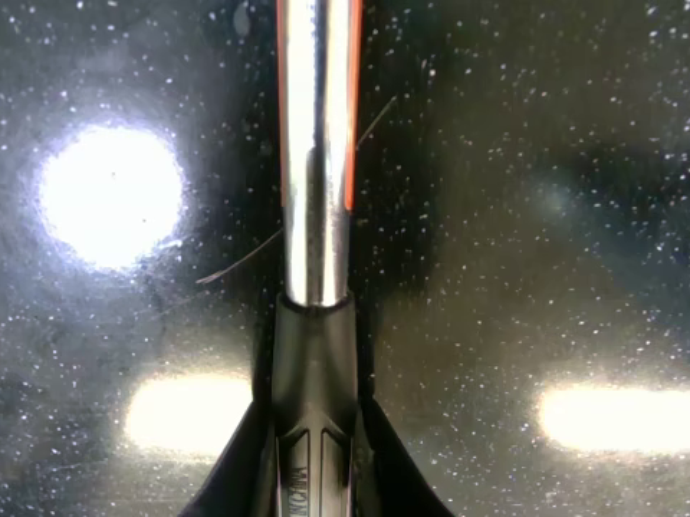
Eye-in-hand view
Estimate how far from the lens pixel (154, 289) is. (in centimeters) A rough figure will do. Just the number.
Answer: 9
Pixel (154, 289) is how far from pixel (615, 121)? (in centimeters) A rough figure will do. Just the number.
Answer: 9
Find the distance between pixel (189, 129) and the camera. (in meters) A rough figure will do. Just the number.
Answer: 0.08
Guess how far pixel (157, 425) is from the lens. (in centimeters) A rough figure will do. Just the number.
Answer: 11
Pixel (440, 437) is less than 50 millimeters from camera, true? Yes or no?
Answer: No.
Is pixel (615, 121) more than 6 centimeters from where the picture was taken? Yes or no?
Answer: Yes.
